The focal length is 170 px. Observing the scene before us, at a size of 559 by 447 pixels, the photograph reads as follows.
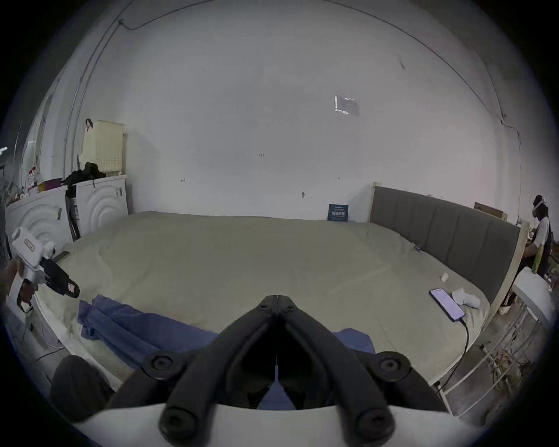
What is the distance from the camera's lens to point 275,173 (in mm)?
1222

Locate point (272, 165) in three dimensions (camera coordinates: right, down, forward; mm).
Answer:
(-53, -444, 1203)

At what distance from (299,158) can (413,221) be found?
2.974 feet

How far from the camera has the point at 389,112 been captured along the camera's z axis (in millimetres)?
1086

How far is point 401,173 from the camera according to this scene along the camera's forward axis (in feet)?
4.137

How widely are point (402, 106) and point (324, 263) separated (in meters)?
1.744

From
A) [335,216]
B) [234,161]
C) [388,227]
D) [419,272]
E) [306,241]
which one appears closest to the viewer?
[419,272]

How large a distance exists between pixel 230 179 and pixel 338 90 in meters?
1.174

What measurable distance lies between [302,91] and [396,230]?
1243 millimetres

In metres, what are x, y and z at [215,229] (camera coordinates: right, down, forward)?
(-0.364, 0.032, 0.893)

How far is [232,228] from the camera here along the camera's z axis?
36.46 inches

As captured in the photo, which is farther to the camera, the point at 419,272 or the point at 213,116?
the point at 213,116

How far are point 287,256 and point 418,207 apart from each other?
78.5 cm

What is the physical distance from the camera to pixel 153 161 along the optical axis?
111.4 cm

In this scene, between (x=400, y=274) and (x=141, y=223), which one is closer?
(x=400, y=274)

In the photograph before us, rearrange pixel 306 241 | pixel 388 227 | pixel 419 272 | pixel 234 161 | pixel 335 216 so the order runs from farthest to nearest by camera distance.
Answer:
pixel 335 216
pixel 234 161
pixel 388 227
pixel 306 241
pixel 419 272

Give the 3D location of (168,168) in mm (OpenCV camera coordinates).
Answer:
(-937, -464, 1148)

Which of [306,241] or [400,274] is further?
[306,241]

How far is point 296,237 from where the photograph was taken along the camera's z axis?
860mm

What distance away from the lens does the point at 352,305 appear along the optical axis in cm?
38.7

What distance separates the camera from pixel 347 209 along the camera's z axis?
52.39 inches

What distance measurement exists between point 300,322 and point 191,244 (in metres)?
0.713

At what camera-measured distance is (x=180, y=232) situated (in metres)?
0.797
